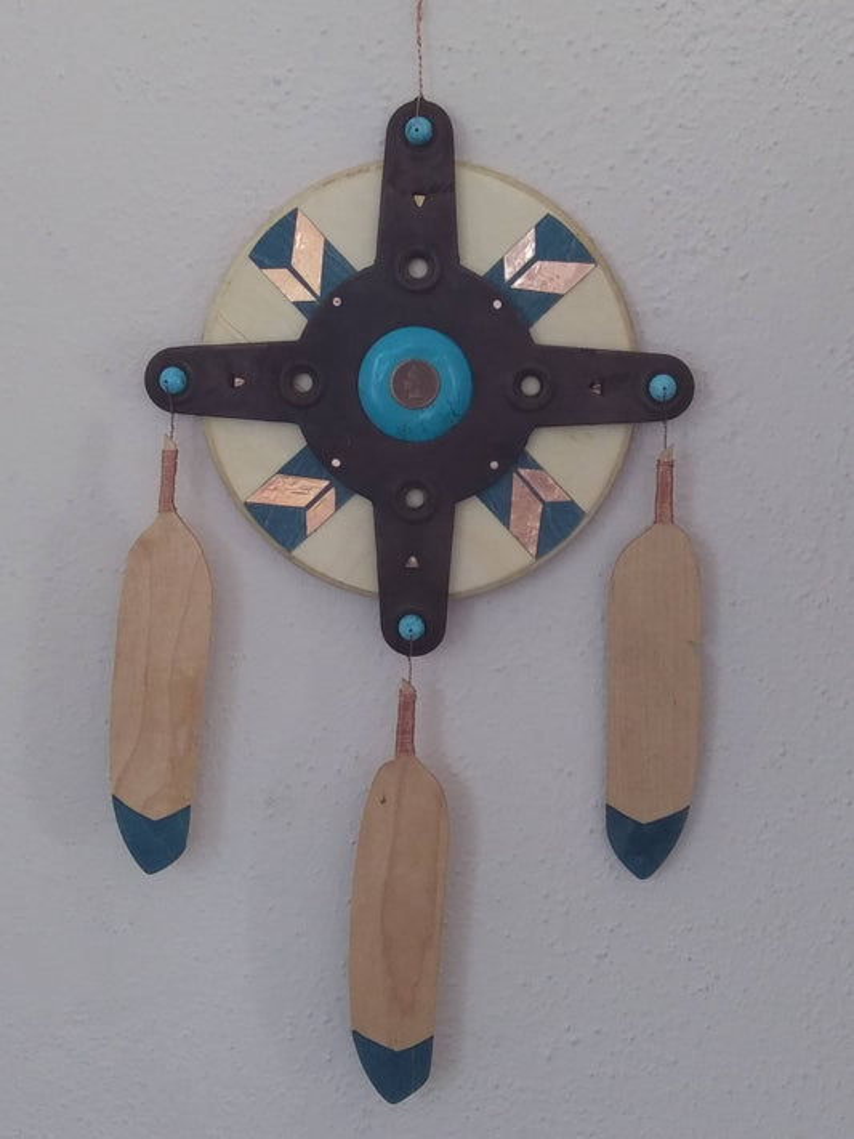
The span of the wooden feather seen at (159,681) from edge to edge is 4 centimetres.
The width of the wall hanging mandala is 23 centimetres.
The maximum extent of the wooden feather seen at (159,681) is roughly 19 centimetres.
In reality, the turquoise center medallion is 5 centimetres wide.
The real width of the blue feather tip seen at (643,840) is roughly 3 centimetres.
